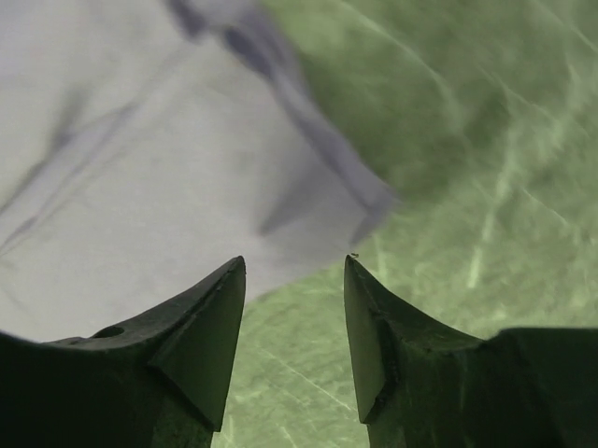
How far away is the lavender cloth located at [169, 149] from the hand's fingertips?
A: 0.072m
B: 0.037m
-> A
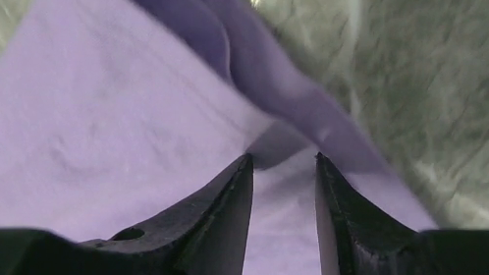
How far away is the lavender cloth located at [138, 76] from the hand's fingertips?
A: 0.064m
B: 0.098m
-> A
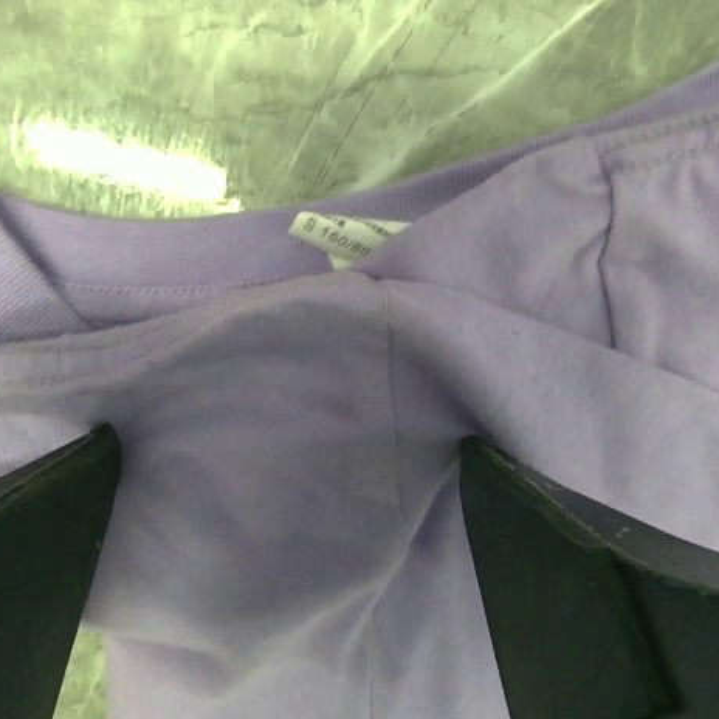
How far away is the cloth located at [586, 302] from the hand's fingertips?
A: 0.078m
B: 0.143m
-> A
